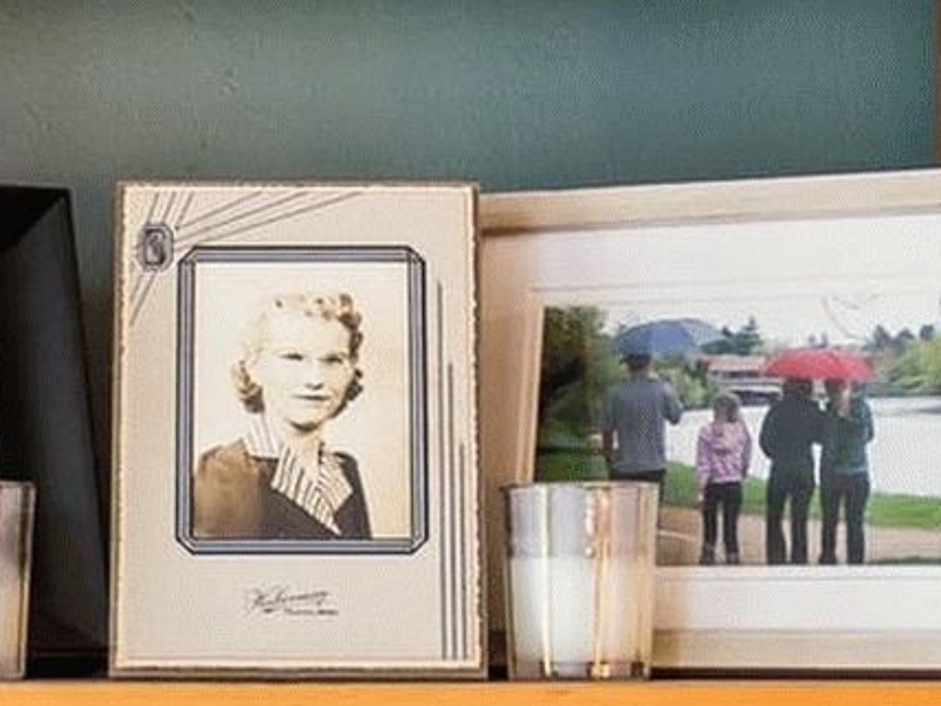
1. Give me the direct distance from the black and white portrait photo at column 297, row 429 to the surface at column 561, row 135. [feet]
0.8
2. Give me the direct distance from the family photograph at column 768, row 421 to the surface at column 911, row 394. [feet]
0.2
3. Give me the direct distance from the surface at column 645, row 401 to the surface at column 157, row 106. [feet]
0.8
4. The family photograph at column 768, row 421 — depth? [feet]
4.7
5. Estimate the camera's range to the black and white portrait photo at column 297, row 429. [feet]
4.5
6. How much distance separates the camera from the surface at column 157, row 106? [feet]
5.1
